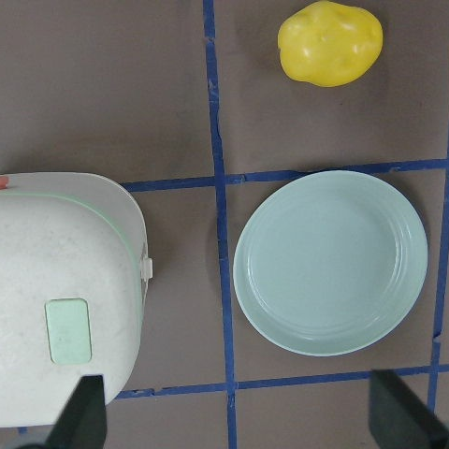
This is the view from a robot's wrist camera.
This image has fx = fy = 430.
A grasp on the button requires a jaw opening of about 26 mm.
Looking through the camera, the button is about 273 mm away.
